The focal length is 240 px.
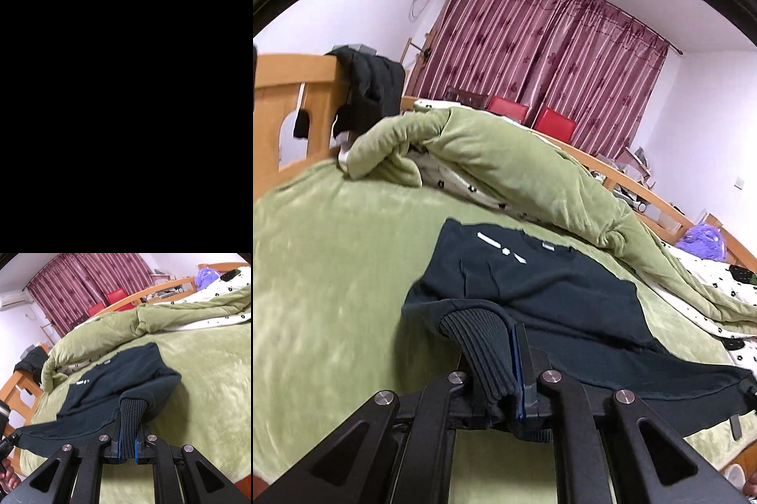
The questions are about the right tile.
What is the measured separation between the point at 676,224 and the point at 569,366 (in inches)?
56.39

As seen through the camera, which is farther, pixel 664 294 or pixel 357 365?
pixel 664 294

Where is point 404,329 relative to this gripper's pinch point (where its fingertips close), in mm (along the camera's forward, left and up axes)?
(170, 139, -61)

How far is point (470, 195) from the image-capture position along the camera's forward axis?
699 millimetres

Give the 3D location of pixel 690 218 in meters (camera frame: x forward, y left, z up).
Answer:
(1.421, -1.422, 0.292)

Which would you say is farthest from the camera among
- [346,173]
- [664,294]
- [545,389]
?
[664,294]

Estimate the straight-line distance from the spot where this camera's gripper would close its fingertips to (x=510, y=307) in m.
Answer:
0.28

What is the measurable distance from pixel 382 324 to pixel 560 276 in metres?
0.35

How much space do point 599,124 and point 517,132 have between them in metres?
1.98

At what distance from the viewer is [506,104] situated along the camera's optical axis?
191.5 centimetres

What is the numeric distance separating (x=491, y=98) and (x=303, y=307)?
2.27 metres

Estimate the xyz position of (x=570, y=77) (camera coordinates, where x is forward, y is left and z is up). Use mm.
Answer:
(1829, -640, 1738)

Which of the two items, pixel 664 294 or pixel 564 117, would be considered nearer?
pixel 664 294

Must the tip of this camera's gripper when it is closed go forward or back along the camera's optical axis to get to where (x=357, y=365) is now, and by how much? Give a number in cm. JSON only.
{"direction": "forward", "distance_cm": 9.7}

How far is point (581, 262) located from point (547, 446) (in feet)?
1.61

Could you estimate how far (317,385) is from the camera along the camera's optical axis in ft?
0.58

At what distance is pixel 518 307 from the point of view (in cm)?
40.4

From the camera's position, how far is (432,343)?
298mm

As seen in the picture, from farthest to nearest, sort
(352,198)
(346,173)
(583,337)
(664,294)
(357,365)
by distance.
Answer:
1. (664,294)
2. (346,173)
3. (352,198)
4. (583,337)
5. (357,365)

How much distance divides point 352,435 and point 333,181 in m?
0.72

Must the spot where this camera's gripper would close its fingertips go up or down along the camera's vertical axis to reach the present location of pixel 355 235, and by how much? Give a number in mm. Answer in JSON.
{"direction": "up", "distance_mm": 85}

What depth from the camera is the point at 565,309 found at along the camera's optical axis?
1.415 ft

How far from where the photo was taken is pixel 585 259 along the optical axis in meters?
0.66

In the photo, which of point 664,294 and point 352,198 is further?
point 664,294

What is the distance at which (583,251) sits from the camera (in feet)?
2.34

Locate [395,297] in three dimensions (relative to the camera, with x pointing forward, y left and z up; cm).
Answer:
(33.6, 17.0, -6.8)

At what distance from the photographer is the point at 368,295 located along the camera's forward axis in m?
0.32
